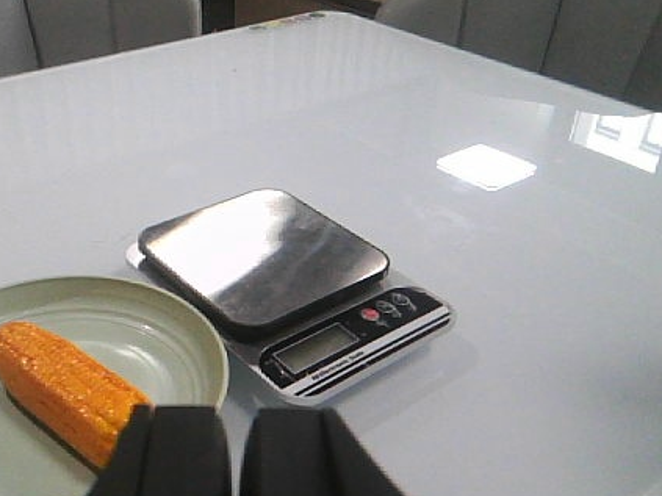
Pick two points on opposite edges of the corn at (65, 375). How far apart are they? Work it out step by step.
True span ~ 4.2 cm
Edge pixels: (35, 416), (83, 352)
Span in the image = sqrt((83 - 35)**2 + (416 - 352)**2) = 80 px
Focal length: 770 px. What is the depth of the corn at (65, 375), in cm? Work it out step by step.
Distance from the camera = focal length * true span / span in the image = 770 * 4.2 / 80 = 40.4 cm
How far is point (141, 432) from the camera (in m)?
0.103
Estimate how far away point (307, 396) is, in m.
0.437
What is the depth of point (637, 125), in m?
0.830
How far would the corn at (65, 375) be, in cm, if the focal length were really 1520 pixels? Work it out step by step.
Distance from the camera = focal length * true span / span in the image = 1520 * 4.2 / 80 = 79.8 cm
